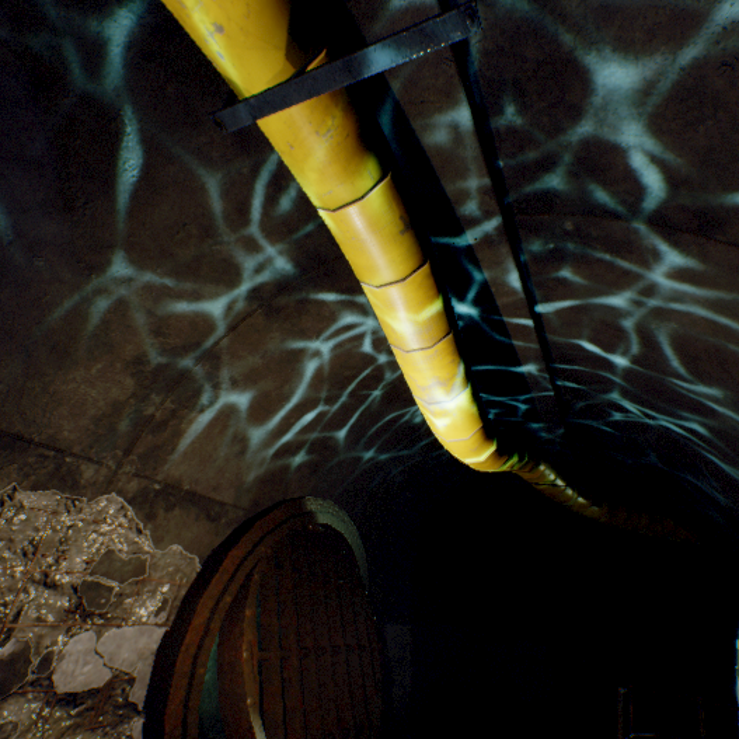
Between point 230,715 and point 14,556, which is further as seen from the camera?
point 230,715

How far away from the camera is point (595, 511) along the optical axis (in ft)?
22.5

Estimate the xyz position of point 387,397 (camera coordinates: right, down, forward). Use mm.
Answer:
(187, 297, 4596)

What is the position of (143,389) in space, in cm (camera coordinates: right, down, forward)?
(-157, 14, 312)

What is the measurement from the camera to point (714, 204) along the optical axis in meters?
1.84

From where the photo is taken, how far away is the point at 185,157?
2.39 metres

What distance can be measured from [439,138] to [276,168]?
919mm

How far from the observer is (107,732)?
3.05 meters

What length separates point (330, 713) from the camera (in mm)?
4167

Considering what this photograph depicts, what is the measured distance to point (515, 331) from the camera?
337 centimetres

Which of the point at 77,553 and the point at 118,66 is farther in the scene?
the point at 77,553

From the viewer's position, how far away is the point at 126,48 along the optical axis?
202 centimetres

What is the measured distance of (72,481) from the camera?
114 inches

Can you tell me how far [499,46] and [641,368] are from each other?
2.41 metres

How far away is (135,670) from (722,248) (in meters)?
4.50

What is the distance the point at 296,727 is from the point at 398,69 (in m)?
4.70

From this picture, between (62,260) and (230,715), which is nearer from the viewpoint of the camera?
(62,260)

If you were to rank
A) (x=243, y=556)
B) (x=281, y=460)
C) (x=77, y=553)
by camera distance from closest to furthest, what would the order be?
(x=77, y=553), (x=243, y=556), (x=281, y=460)

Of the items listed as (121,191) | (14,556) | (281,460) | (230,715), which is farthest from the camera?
(281,460)

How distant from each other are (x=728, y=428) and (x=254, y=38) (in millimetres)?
3513

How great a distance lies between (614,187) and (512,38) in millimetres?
783

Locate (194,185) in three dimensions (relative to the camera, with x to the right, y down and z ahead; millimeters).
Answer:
(-954, -993, 2509)

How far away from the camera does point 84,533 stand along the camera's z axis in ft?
9.77
